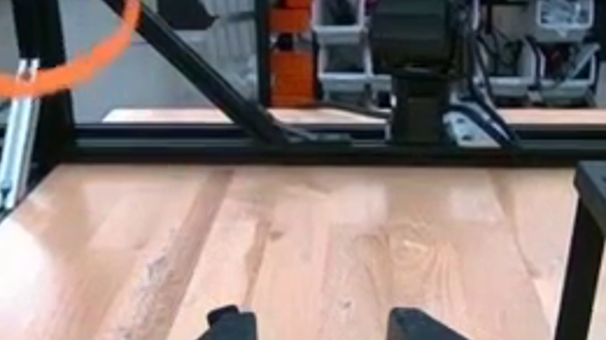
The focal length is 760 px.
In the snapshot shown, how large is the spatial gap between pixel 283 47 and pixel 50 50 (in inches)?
83.27

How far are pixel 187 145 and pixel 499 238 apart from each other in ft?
1.028

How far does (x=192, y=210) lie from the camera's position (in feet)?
2.092

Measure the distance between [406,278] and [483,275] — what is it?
0.052 meters

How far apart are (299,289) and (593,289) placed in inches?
7.95

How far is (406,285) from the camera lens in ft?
1.697

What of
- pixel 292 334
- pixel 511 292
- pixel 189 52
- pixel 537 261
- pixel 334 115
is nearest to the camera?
pixel 292 334

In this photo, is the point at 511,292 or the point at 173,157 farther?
the point at 173,157

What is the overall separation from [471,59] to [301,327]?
351 mm

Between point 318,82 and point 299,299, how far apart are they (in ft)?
6.903

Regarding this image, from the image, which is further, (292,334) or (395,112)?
(395,112)

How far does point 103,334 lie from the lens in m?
0.463

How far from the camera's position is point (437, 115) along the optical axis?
722 millimetres

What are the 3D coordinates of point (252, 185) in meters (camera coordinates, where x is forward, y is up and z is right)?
(0.686, -0.014, -0.047)

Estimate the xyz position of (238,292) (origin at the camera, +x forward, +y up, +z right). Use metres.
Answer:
(0.509, -0.083, -0.044)

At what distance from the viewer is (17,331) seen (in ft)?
1.529

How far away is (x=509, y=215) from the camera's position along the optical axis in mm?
618

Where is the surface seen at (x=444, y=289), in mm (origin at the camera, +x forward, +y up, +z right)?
(511, -81, 93)

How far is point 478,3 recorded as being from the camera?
7.478ft

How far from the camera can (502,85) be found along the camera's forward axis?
7.440ft

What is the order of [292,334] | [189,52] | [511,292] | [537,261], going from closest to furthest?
[292,334] < [511,292] < [537,261] < [189,52]

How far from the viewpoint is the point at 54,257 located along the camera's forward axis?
558 mm

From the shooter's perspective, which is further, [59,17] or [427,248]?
[59,17]
